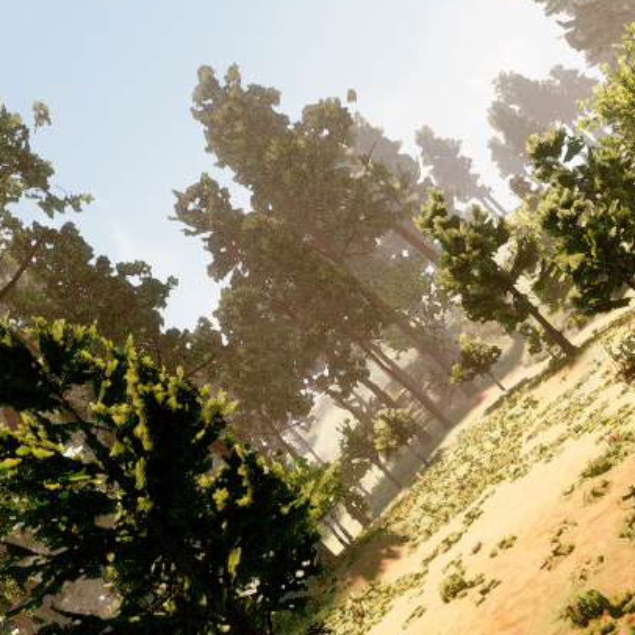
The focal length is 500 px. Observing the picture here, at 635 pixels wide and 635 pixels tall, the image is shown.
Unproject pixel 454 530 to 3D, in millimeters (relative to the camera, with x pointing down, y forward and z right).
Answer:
(7254, 16074, 4650)

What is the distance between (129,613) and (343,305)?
136ft

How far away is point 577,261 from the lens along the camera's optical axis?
15.2m

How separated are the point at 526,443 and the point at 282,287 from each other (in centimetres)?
3983

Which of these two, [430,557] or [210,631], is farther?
[430,557]

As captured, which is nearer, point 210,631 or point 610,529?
point 610,529

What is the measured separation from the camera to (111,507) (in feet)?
23.1

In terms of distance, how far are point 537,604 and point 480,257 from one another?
812 inches

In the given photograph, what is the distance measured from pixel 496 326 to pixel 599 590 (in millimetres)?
68537

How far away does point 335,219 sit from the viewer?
5764 centimetres

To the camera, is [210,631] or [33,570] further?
[210,631]

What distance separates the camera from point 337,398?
49935 mm

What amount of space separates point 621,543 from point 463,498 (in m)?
11.8

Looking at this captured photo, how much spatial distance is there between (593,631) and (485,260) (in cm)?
2268

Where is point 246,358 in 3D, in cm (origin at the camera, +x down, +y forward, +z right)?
(393, 4492, -636)

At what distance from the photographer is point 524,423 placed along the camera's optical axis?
73.3 feet

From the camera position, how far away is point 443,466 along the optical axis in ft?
83.9

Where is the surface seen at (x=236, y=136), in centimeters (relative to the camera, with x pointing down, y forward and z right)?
(-1960, 5903, -889)

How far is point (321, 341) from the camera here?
1859 inches

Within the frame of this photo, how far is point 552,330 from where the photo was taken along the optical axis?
1017 inches

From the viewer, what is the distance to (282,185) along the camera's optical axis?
200ft

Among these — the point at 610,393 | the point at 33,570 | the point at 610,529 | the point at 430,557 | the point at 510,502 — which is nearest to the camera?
the point at 33,570

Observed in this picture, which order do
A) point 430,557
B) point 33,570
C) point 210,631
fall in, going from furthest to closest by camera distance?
point 430,557
point 210,631
point 33,570
